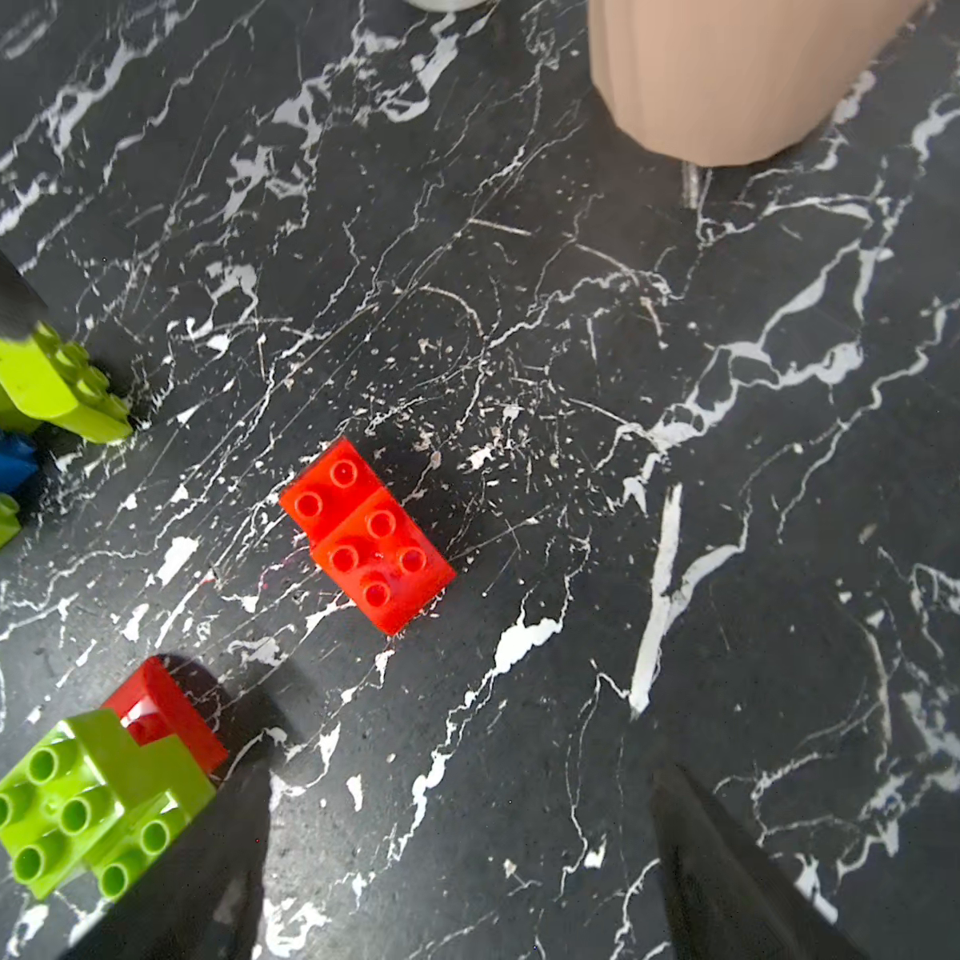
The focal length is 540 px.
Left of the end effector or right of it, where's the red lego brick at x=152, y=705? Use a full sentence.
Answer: For alignment with the red lego brick at x=152, y=705, the direction of travel is left.
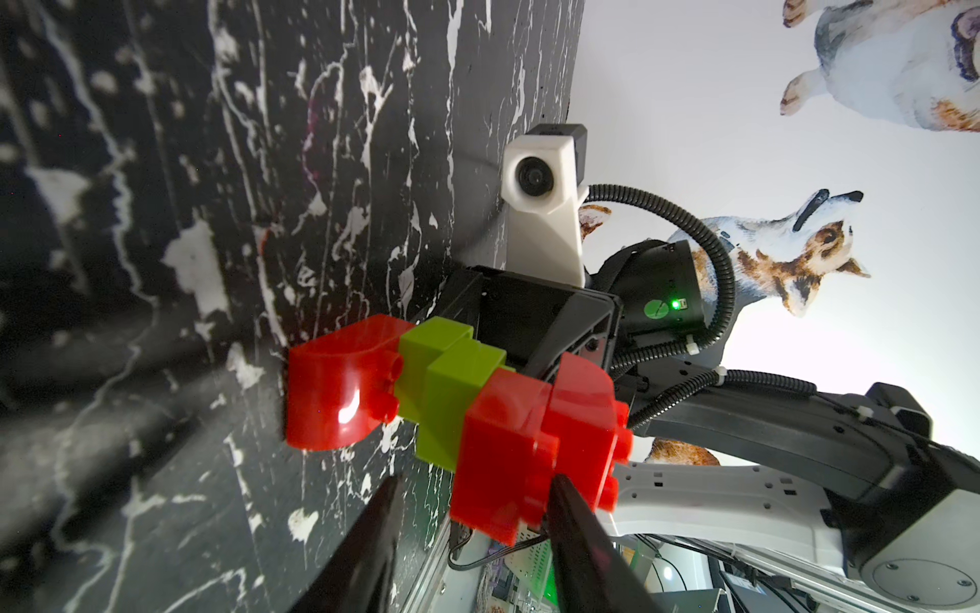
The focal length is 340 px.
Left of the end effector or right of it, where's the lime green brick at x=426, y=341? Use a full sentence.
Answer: For alignment with the lime green brick at x=426, y=341, the direction of travel is left.
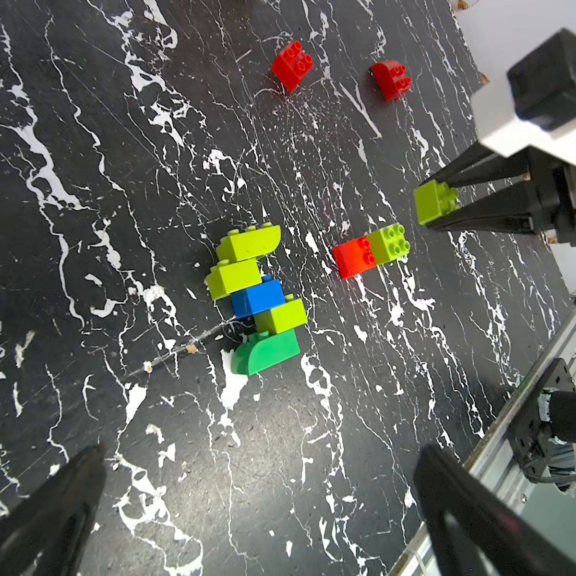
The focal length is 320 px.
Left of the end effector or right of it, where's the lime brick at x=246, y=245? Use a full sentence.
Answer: For alignment with the lime brick at x=246, y=245, the direction of travel is left.
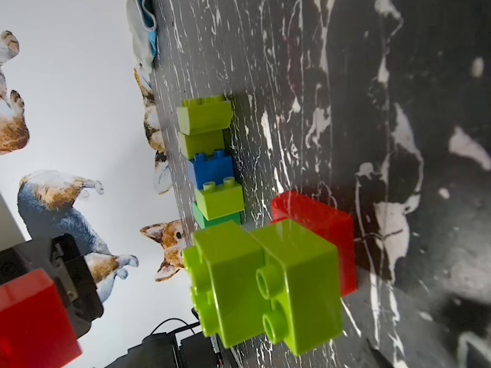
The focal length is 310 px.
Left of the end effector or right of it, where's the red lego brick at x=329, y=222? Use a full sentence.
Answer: For alignment with the red lego brick at x=329, y=222, the direction of travel is right.
